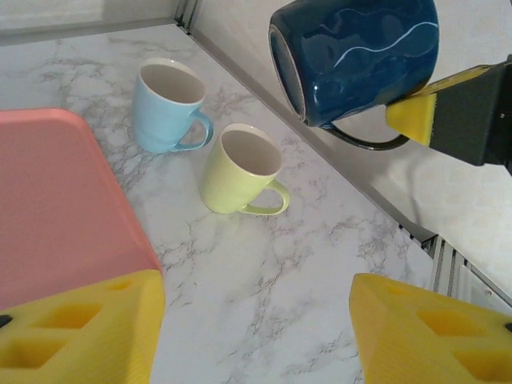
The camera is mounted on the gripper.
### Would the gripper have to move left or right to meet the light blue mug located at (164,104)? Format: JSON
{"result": "left"}

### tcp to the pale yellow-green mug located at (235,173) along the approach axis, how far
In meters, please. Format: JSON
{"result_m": 0.242}

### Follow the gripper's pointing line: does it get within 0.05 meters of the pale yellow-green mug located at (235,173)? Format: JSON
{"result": false}

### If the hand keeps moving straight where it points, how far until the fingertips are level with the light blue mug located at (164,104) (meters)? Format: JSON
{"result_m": 0.283}

